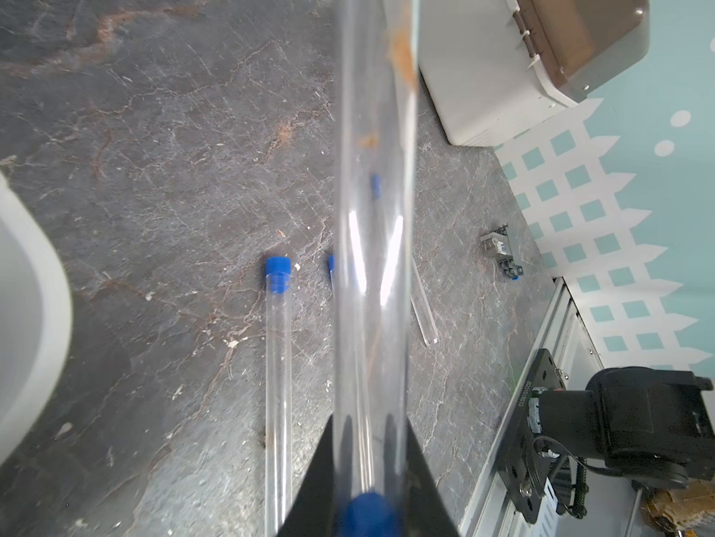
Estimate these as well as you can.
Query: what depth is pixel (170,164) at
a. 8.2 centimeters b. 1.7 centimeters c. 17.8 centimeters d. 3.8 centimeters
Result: c.
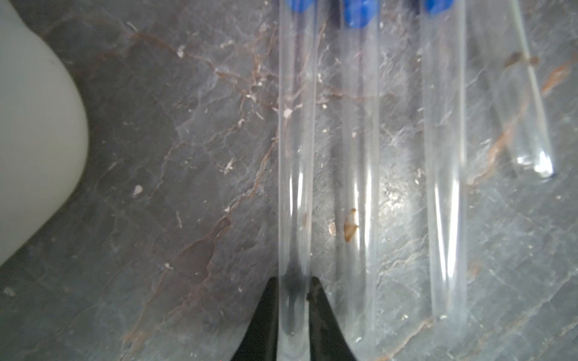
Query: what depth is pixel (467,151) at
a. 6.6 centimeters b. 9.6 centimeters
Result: b.
